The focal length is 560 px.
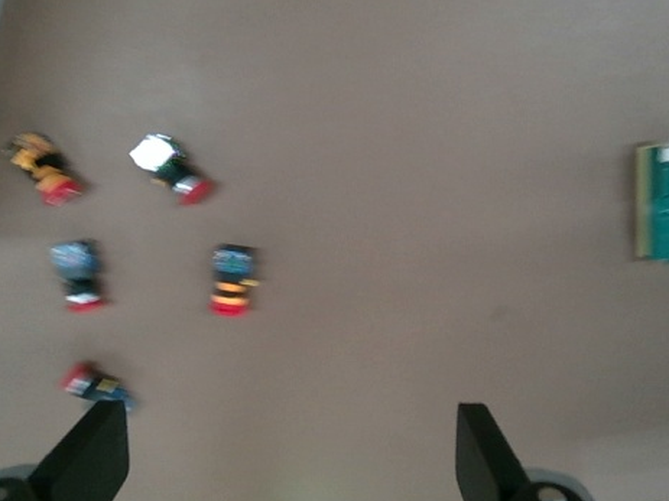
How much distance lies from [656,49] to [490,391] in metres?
0.417

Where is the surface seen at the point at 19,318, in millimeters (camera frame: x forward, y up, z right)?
(659, -80, -374)

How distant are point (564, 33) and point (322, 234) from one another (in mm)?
332

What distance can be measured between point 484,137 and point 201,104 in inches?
12.12

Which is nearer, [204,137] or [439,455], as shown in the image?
[204,137]

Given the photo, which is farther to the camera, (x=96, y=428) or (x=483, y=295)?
(x=483, y=295)

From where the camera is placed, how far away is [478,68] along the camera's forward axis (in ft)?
1.914

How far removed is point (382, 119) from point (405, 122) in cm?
2.5

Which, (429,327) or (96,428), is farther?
(429,327)

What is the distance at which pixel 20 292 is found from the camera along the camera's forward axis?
65.2cm

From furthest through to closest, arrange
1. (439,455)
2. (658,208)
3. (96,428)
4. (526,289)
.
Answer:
(439,455) > (526,289) > (658,208) > (96,428)

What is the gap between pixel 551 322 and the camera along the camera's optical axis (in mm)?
647

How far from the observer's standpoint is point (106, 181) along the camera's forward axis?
2.028ft

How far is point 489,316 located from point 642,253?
17.9 cm

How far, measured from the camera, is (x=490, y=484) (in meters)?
0.120

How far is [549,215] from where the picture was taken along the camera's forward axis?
618mm

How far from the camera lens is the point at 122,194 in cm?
62.1

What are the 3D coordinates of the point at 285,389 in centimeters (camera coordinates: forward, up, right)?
(67.3, -16.4, -5.9)

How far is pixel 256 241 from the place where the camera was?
0.631 m

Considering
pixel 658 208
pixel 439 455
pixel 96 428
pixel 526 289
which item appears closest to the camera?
pixel 96 428

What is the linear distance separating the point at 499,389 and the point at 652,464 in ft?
0.696

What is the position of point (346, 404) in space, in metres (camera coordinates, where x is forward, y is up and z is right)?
(0.676, -0.183, 0.014)

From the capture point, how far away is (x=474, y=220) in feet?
2.037
